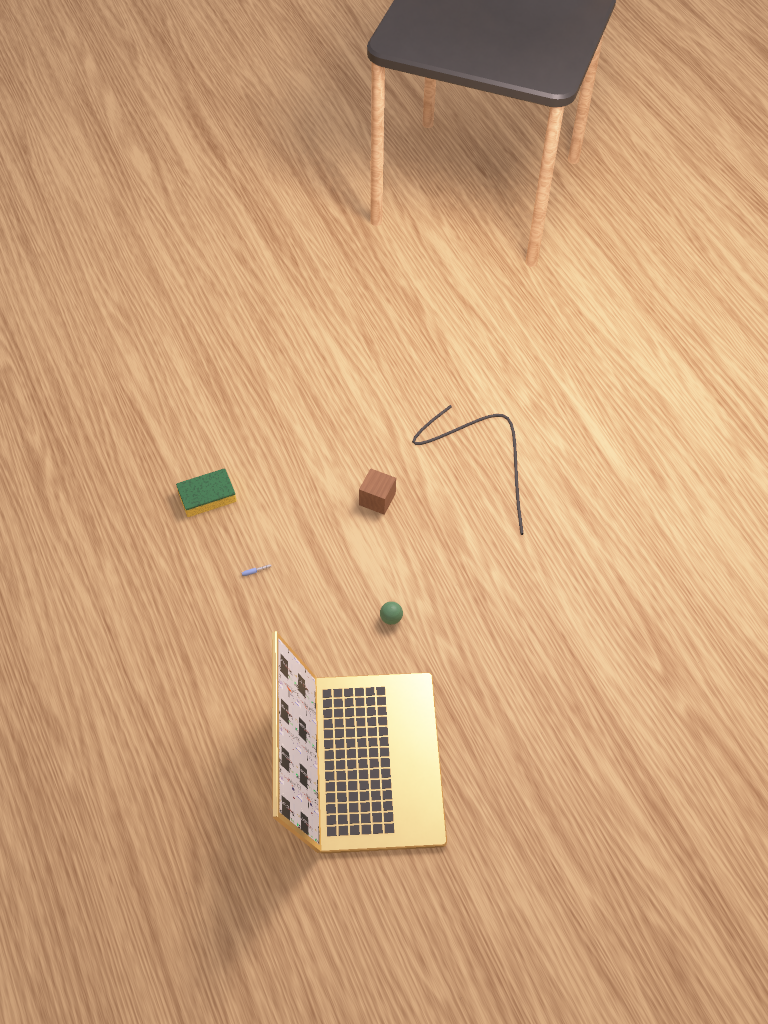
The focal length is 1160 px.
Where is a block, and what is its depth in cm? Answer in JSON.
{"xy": [377, 491], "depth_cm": 222.9}
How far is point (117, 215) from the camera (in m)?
2.723
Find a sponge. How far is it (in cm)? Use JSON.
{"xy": [206, 492], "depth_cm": 225.1}
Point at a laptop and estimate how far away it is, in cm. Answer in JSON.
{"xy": [355, 758], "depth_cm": 197.4}
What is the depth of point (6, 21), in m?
3.136
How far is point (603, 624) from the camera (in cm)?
213.8
